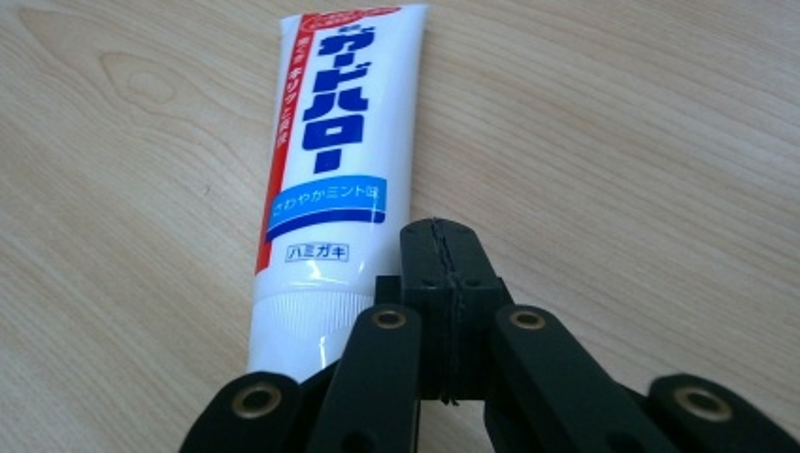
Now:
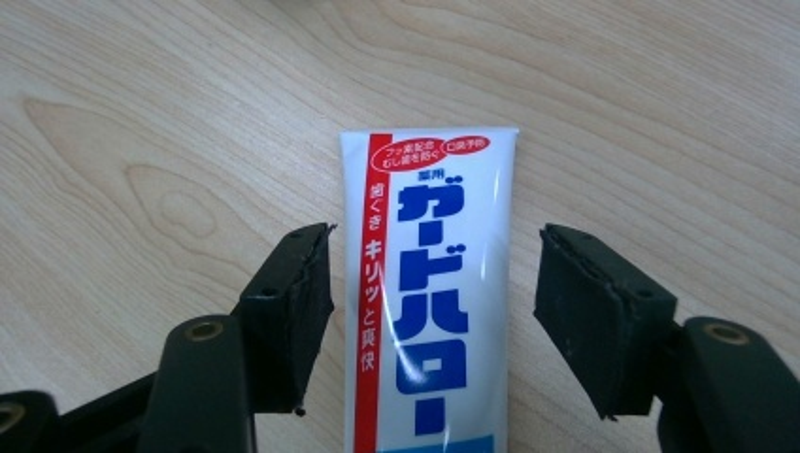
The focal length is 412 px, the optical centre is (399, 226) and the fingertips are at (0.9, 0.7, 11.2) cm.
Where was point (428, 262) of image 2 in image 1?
[339, 75]
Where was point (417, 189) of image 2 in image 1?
[337, 37]
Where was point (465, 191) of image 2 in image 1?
[375, 34]
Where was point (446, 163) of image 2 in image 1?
[362, 21]
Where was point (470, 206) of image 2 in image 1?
[379, 42]
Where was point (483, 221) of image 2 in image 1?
[389, 48]
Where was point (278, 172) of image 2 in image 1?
[234, 55]
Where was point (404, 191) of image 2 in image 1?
[326, 39]
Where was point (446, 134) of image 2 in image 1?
[365, 8]
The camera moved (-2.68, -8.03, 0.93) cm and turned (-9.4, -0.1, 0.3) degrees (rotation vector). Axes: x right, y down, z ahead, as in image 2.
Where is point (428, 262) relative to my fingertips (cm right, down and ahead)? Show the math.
Match in image 1: (339, 75)
Lens distortion: small
Without the rotation = (339, 75) rotated by (9.4, 0.1, -0.3) degrees = (334, -7)
Shift in y = -7 - 262 = -269 px
Pixels from centre = -7 - 226 = -233 px
Depth = (focal length * move down - pixels from centre * move ahead) / shift = (412 * (-8.03) - (-233) * 0.93) / (-269) = (-3308.36 - (-216.69)) / (-269) = -3091.67 / (-269) = 11.5 cm
Right of the camera = (x - centre x) * depth / focal length = (428 - 399) * 11.5 / 412 = 0.8 cm
Down from the camera = (y - centre y) * depth / focal length = (262 - 226) * 11.5 / 412 = 1.0 cm
Offset = (right, down, depth) - fingertips = (0.8, 1.0, 11.5) - (0.9, 0.7, 11.2) = (-0.1, 0.3, 0.3) cm
If I closed now, would that point be between the fingertips? yes
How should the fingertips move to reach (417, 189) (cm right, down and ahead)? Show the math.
Match in image 1: (337, 37)
Lens distortion: small
Without the rotation = (337, 37) rotated by (9.4, 0.1, -0.3) degrees = (330, -52)
Shift in y = -52 - 189 = -241 px
Pixels from centre = -52 - 226 = -278 px
Depth = (focal length * move down - pixels from centre * move ahead) / shift = (412 * (-8.03) - (-278) * 0.93) / (-241) = (-3308.36 - (-258.54)) / (-241) = -3049.82 / (-241) = 12.7 cm
Right of the camera = (x - centre x) * depth / focal length = (417 - 399) * 12.7 / 412 = 0.6 cm
Down from the camera = (y - centre y) * depth / focal length = (189 - 226) * 12.7 / 412 = -1.1 cm
Offset = (right, down, depth) - fingertips = (0.6, -1.1, 12.7) - (0.9, 0.7, 11.2) = (-0.3, -1.8, 1.5) cm
If I closed now, would that point be between the fingertips? no
